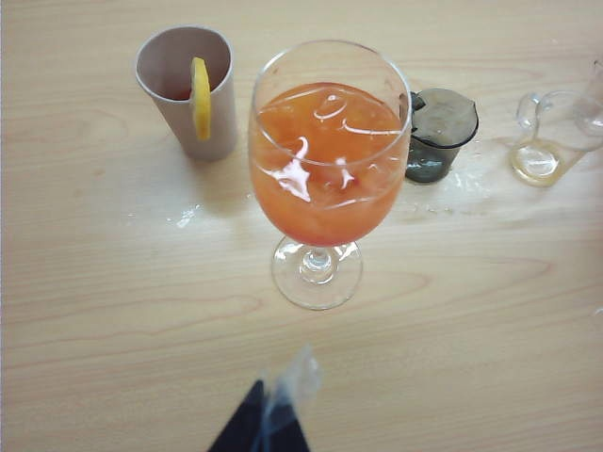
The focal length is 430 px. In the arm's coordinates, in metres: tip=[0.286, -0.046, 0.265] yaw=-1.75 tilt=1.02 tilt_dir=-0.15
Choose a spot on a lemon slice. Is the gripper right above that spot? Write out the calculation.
Lemon slice: at (201, 98)
Where the gripper would land: (304, 446)
Error right in the image ≈ -0.067 m
Error up in the image ≈ 0.193 m
Image right, in the arm's axes = (cos(yaw), sin(yaw)) = (cos(-1.75), sin(-1.75)) = (-0.178, -0.984)
Image up, in the arm's axes = (-sin(yaw), cos(yaw)) = (0.984, -0.178)
Move = error right × image right + error up × image up = -0.067 × (-0.178, -0.984) + 0.193 × (0.984, -0.178) = (0.202, 0.032) m
Target = tip + move = (0.286, -0.046) + (0.202, 0.032) = (0.488, -0.014) m
Distance to move = √(0.202² + 0.032²) = 0.205 m
Lined up (within 0.02 m)? 0.205 ≥ 0.02, so no
